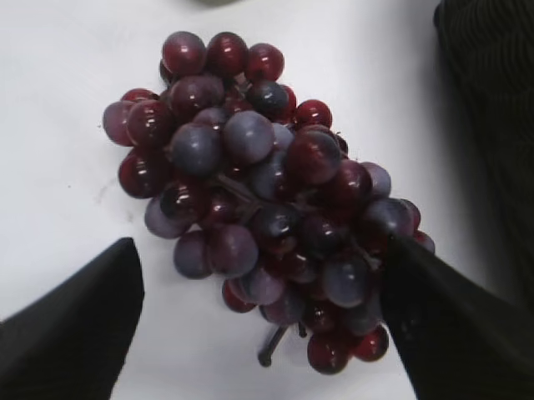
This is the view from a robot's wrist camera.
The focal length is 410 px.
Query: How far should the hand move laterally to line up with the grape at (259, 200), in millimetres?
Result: 1 millimetre left.
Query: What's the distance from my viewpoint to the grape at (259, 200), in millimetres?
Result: 147 millimetres.
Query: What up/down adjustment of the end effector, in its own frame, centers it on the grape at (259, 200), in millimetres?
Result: 7 millimetres up.
